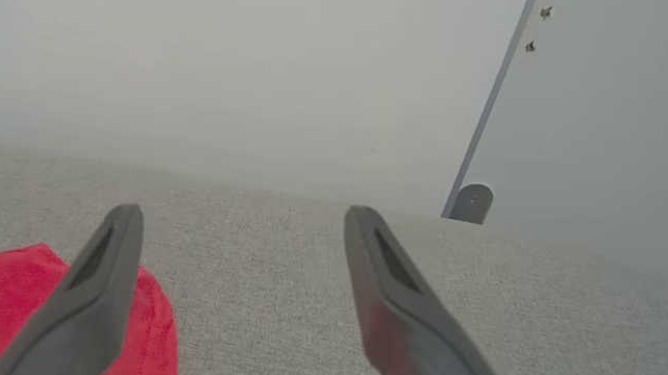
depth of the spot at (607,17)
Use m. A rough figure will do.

0.59 m

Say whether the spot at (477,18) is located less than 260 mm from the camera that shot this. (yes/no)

no

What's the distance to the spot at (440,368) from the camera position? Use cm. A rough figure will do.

8 cm

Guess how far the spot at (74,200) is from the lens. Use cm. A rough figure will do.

35 cm

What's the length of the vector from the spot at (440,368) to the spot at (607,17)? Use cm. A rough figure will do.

61 cm

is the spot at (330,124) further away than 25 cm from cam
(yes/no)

yes

